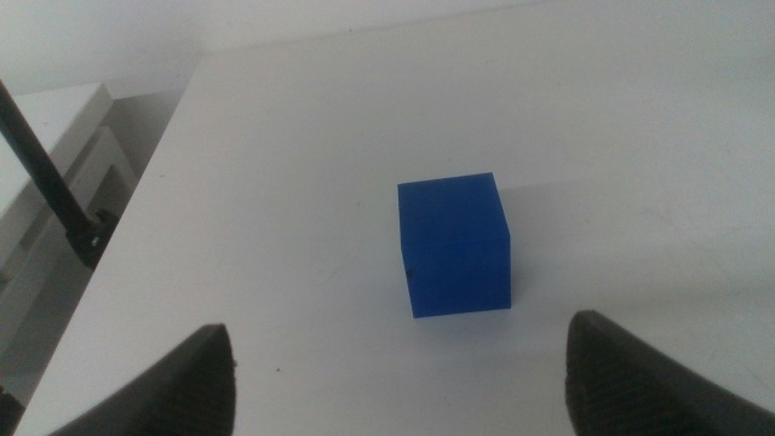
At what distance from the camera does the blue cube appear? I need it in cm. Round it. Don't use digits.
twenty-three centimetres

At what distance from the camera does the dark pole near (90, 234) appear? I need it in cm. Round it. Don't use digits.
forty-four centimetres

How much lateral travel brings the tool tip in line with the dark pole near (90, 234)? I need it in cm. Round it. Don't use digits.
twenty-four centimetres to the left

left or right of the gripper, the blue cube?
right

